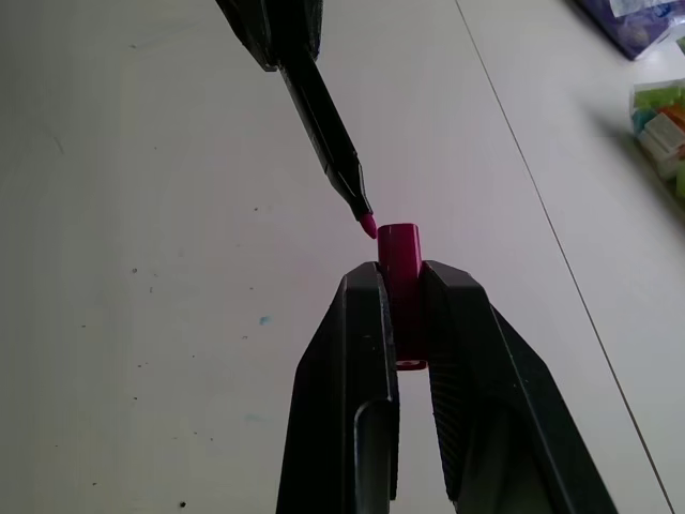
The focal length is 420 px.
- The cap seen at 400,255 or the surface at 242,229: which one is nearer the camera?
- The cap seen at 400,255.
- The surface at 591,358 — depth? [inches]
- It's 9 in away.
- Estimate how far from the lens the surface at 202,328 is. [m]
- Looks like 0.16 m.
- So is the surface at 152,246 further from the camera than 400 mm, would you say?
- No.
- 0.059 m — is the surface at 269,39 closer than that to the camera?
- No.
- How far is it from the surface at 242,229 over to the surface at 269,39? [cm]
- Best guess: 9 cm.
